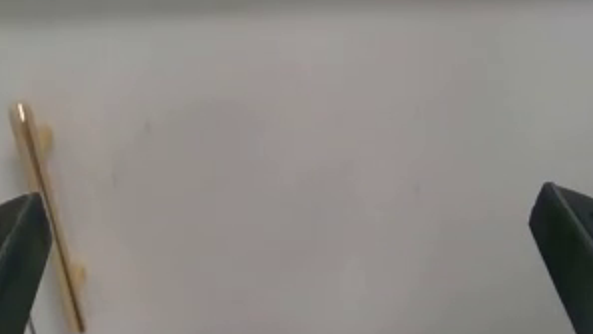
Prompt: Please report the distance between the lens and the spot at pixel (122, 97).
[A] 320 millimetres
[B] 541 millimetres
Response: [A]

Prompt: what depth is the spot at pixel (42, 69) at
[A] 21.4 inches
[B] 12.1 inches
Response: [B]

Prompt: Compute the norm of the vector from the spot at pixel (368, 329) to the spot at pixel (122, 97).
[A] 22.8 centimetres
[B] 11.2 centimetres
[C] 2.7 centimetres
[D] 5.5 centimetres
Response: [A]

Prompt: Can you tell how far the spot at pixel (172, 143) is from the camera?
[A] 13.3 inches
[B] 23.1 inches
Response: [A]

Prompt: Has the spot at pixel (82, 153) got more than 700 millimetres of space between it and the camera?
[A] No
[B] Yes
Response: [A]

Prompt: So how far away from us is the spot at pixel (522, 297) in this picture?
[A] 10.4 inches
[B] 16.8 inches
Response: [B]

